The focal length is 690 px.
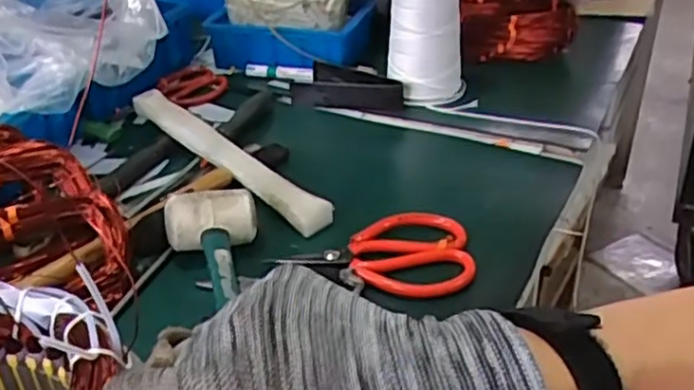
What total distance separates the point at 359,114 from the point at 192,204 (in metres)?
0.269

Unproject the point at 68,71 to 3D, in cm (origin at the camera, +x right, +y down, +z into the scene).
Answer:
(-26.3, -11.7, 62.8)

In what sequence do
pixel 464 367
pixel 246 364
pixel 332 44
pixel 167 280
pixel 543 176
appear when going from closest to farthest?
pixel 246 364 < pixel 464 367 < pixel 167 280 < pixel 543 176 < pixel 332 44

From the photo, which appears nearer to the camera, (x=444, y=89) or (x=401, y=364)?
(x=401, y=364)

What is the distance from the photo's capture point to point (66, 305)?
10.68 inches

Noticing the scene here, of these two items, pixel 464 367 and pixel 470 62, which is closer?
pixel 464 367

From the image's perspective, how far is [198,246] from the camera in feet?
1.816

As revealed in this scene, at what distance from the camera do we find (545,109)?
910 mm

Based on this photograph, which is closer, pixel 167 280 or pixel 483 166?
pixel 167 280

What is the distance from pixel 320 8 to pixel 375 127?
18.3 cm

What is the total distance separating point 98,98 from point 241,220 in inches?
11.92

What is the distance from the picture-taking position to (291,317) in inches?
9.45

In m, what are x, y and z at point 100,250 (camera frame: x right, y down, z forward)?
(-0.198, 0.044, 0.542)

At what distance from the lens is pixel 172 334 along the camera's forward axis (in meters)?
0.251

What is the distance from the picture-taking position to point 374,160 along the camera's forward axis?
70.5cm

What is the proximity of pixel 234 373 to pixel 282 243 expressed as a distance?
1.177ft

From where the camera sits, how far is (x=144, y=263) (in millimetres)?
568

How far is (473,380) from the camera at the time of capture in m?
0.246

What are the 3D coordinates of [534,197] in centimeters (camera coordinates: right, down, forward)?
(16.8, 0.2, 63.5)

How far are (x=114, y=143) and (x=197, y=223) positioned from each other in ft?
0.850

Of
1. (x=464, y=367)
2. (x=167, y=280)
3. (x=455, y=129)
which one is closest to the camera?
(x=464, y=367)

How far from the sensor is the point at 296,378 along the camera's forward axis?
22.4 cm

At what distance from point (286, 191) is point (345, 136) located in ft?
0.506
